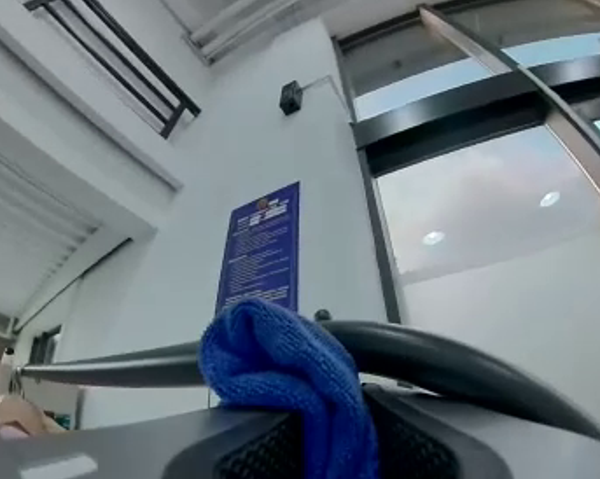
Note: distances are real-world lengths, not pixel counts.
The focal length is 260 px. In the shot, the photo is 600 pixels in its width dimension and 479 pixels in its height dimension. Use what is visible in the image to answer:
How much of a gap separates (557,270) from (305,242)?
2.583 feet

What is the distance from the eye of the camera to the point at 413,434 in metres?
0.06

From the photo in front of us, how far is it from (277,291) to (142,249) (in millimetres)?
1059

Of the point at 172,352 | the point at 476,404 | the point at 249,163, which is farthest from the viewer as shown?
the point at 249,163

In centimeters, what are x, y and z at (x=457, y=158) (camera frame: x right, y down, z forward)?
(67.7, -37.3, 101.2)

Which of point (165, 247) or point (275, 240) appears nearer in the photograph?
point (275, 240)

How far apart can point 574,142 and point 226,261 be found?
4.583 feet

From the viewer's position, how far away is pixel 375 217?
38.02 inches

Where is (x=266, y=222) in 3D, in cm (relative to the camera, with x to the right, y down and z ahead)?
(-10.6, -5.3, 85.0)

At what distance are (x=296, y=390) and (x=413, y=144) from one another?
1.27 meters

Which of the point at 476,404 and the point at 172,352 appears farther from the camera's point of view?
the point at 172,352

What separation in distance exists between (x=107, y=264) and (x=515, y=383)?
205.9 centimetres

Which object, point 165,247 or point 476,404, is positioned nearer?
point 476,404

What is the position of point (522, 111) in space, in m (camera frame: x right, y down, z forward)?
(0.974, -0.616, 0.885)

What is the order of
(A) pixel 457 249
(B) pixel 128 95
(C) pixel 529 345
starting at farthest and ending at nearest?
(B) pixel 128 95
(A) pixel 457 249
(C) pixel 529 345

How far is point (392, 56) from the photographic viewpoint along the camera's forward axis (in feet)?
6.39

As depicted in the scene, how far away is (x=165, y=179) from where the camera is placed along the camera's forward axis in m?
1.45

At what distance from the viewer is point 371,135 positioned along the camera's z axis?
3.853 ft

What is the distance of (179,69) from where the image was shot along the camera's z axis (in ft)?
7.45

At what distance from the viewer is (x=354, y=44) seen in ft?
7.52

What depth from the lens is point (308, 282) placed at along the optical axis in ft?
2.13

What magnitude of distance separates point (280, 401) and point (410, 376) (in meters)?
0.05

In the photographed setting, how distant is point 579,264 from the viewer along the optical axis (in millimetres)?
540
